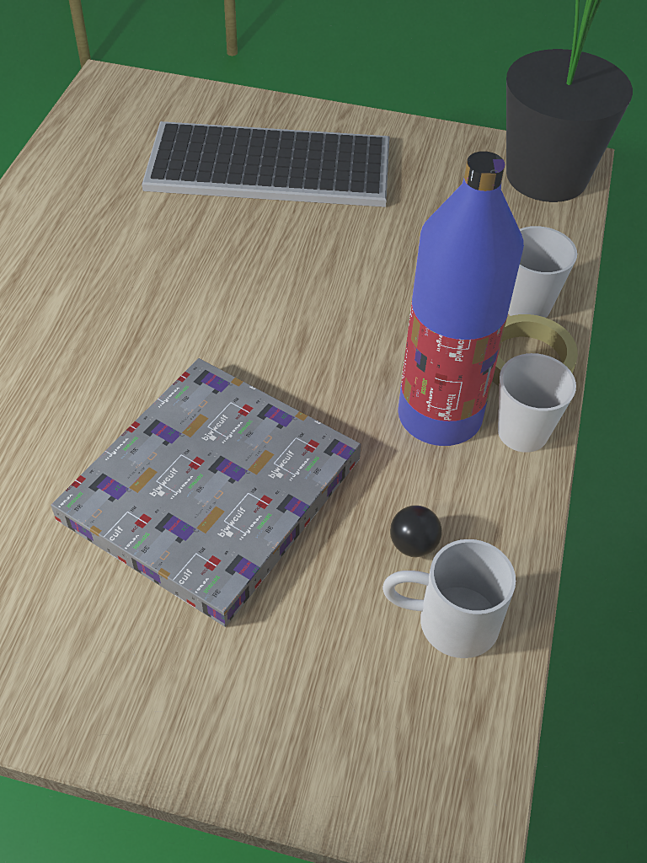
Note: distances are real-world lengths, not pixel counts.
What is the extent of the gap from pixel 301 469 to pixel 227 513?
3.32 inches

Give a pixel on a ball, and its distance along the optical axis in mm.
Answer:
(415, 531), 896 mm

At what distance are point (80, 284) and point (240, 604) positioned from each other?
0.46 meters

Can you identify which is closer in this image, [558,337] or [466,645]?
[466,645]

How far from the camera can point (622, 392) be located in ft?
6.41

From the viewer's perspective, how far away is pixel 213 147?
1277 millimetres

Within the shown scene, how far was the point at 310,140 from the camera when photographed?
4.238 ft

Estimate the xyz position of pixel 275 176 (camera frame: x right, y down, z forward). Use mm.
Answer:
(-60, -316, 1247)

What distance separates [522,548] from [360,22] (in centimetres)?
220.4

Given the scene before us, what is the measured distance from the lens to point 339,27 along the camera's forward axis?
2.75m

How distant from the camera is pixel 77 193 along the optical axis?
124.1cm

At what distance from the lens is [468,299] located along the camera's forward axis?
0.85 m

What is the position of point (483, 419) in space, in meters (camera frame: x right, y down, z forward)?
(0.164, -0.013, 1.034)

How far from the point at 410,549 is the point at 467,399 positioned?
0.520 feet

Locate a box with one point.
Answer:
(208, 488)

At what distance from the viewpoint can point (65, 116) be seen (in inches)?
52.70

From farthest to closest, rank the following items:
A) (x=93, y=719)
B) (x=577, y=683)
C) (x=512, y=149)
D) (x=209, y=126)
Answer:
(x=577, y=683), (x=209, y=126), (x=512, y=149), (x=93, y=719)

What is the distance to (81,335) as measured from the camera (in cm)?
109.3

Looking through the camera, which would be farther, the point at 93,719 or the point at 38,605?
the point at 38,605
